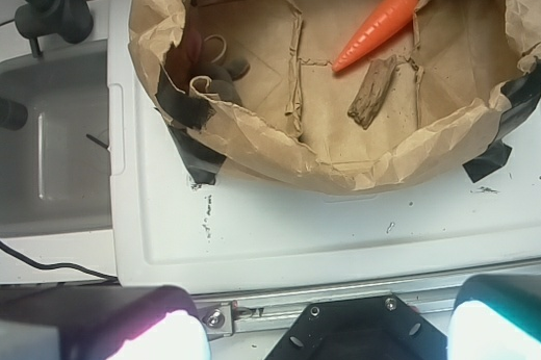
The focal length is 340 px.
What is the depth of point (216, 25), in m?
0.30
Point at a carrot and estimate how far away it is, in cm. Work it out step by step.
Location: (392, 15)
Edge pixels: (365, 21), (383, 42)
Span in pixels = √((383 - 365)² + (42 - 21)²) = 28 px
Physical span ≈ 2.3 cm
Depth = focal length × physical span / span in pixels = 340 × 2.3 / 28 = 27.9 cm
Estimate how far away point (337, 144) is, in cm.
29.3
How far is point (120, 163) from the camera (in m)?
0.30
